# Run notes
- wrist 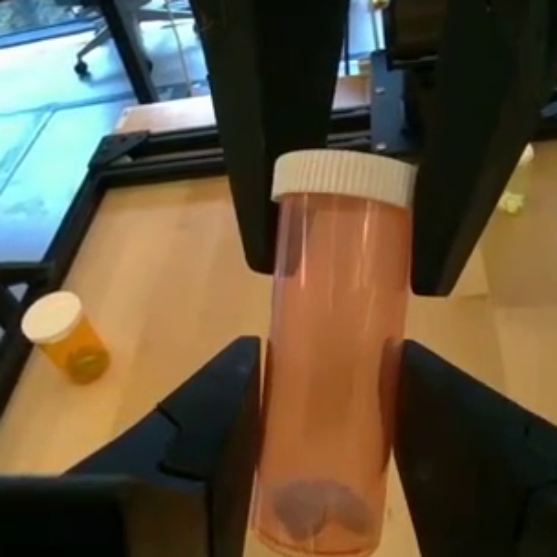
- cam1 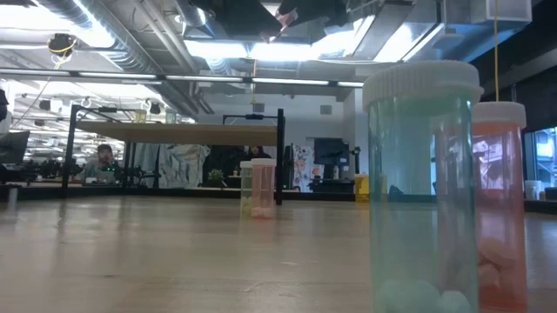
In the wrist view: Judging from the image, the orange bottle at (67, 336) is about 7.5 centimetres long.
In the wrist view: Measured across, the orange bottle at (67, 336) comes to 4.0 centimetres.
